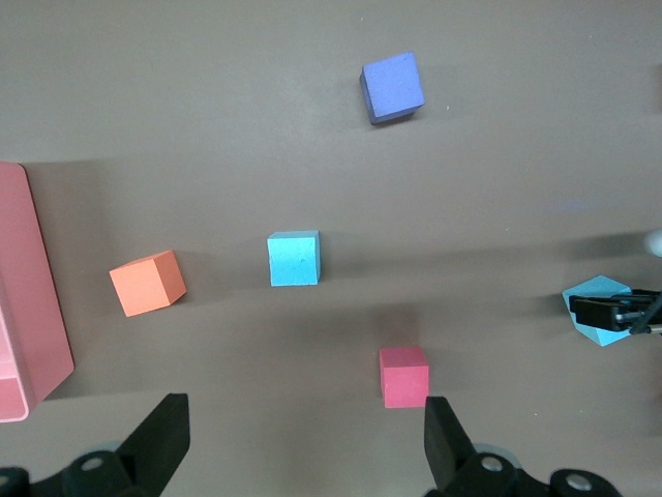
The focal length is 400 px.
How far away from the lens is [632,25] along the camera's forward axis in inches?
19.30

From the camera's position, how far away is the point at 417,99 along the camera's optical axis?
1.492 feet

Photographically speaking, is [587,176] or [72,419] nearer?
[587,176]

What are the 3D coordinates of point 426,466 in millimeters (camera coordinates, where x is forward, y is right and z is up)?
(610, 141, -327)

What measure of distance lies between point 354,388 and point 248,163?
351 mm

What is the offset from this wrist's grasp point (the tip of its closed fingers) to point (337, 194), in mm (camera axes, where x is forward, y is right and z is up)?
(368, 15, 140)

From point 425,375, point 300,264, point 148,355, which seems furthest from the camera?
point 148,355

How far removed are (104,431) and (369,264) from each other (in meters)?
0.47

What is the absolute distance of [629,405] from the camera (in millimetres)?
589

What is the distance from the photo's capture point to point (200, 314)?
1.854 ft

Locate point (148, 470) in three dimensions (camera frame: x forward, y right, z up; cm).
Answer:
(11.8, -5.5, -6.5)

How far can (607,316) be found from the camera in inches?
18.01

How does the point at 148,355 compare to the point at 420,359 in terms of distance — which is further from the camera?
the point at 148,355

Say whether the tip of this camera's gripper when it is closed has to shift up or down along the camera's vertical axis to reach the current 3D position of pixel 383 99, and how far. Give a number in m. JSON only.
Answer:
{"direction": "up", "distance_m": 0.237}

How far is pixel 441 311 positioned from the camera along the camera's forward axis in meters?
0.56

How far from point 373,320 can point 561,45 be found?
1.398 feet

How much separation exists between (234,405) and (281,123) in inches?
16.04

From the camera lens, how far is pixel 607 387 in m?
0.58

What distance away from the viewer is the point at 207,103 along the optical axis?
51.0cm

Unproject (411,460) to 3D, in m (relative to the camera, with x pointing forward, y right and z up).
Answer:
(0.608, 0.117, -0.316)

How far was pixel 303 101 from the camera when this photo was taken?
0.51 metres

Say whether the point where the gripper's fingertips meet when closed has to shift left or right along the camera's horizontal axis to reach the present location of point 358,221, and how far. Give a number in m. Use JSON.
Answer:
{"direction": "right", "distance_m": 0.043}

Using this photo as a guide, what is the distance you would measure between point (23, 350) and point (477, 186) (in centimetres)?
60.4

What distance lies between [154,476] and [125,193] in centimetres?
49.1

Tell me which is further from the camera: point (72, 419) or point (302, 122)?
point (72, 419)

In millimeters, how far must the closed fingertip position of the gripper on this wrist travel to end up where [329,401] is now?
453

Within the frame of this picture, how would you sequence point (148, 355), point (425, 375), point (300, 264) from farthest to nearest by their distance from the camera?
1. point (148, 355)
2. point (425, 375)
3. point (300, 264)
